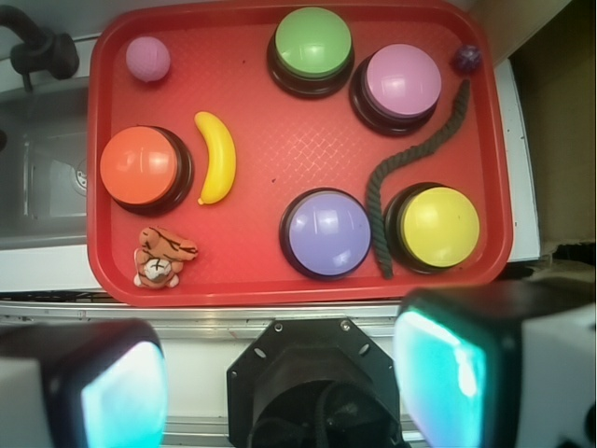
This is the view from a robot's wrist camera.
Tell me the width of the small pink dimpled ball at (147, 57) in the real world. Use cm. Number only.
4.2
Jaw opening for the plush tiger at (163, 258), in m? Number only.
0.046
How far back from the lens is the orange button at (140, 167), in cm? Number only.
27.2
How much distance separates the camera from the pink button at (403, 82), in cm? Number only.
27.3
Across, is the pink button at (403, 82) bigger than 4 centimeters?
yep
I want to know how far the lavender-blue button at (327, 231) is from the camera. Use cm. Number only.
26.8
